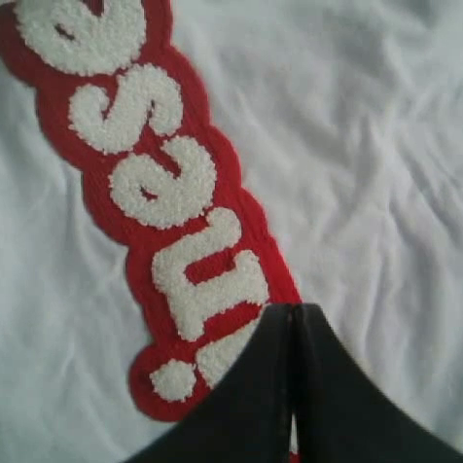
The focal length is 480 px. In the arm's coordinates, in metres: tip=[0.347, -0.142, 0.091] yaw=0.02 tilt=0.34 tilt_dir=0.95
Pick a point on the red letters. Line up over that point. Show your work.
Red letters: at (166, 214)
Where the gripper would land: (245, 260)
Error right in the picture ≈ -0.036 m
Error up in the picture ≈ 0.023 m
Picture right, in the arm's axes = (cos(yaw), sin(yaw)) = (cos(0.02), sin(0.02)) = (1.000, 0.020)
Picture up, in the arm's axes = (-sin(yaw), cos(yaw)) = (-0.020, 1.000)
Move = error right × picture right + error up × picture up = -0.036 × (1.000, 0.020) + 0.023 × (-0.020, 1.000) = (-0.036, 0.022) m
Target = tip + move = (0.347, -0.142) + (-0.036, 0.022) = (0.311, -0.120) m
Distance to move = √((-0.036)² + 0.022²) = 0.042 m
Lined up before moving (within 0.02 m)? 0.042 ≥ 0.02, so no
